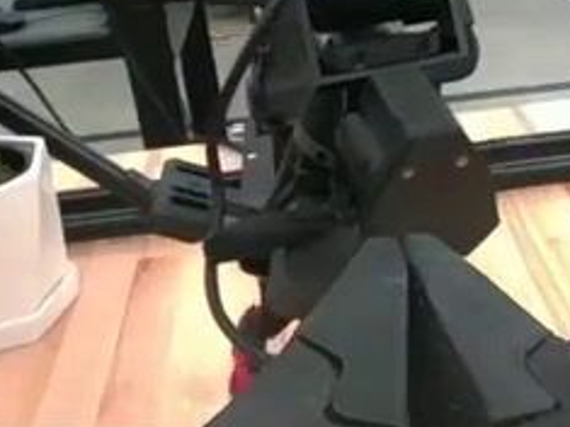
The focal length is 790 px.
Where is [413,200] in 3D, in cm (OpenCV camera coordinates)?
(5.5, -0.6, 33.5)

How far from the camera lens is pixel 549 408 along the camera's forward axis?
6.2cm

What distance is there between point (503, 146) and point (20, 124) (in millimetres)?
478

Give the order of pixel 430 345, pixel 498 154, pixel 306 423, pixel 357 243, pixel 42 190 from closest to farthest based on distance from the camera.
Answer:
pixel 306 423, pixel 430 345, pixel 357 243, pixel 42 190, pixel 498 154

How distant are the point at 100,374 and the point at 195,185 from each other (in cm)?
24.3

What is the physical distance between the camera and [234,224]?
432 mm

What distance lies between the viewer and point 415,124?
0.324m

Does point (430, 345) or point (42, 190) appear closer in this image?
point (430, 345)

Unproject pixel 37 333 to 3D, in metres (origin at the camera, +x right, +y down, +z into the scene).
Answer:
(-0.202, 0.097, 0.667)

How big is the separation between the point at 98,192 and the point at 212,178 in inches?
16.52

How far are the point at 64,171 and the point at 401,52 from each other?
60.2 cm

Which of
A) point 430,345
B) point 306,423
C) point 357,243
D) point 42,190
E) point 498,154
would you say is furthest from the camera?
point 498,154

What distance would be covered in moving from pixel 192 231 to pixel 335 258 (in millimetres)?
88

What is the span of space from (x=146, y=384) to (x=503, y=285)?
29.5 cm

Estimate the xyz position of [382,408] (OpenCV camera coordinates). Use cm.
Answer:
(0.8, 1.5, 6.3)

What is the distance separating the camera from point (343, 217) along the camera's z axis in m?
0.397

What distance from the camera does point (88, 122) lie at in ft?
10.526

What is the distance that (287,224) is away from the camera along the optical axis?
0.411 metres

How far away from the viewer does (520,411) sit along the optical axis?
63mm

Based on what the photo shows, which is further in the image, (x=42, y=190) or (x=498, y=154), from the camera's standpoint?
(x=498, y=154)

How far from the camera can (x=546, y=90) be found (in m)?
2.952

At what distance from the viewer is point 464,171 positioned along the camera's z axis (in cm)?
33.4

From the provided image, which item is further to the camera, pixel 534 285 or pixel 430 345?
pixel 534 285
